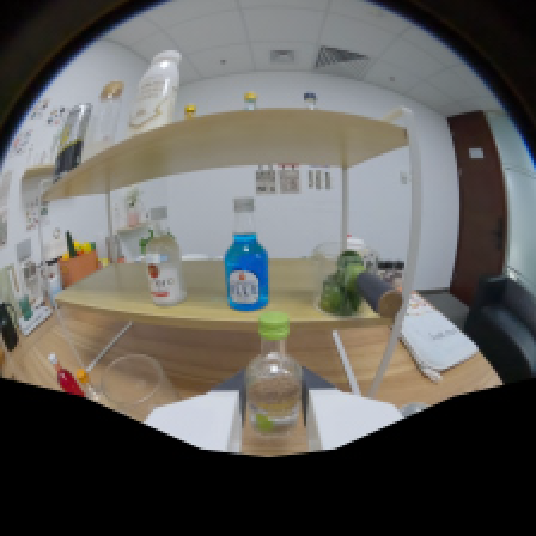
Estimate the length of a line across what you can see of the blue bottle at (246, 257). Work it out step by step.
True span ≈ 9.6 cm
Edges: (246, 199), (246, 309)
Apparent span = 309 − 199 = 110 px
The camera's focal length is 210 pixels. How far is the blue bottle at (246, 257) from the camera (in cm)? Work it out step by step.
Depth = focal length × true span / apparent span = 210 × 9.6 / 110 = 18.3 cm
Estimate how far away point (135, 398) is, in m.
0.147
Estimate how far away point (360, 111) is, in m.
1.535
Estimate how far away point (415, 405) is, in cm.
12.1
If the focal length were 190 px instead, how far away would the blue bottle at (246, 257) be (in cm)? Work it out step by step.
Depth = focal length × true span / apparent span = 190 × 9.6 / 110 = 16.6 cm
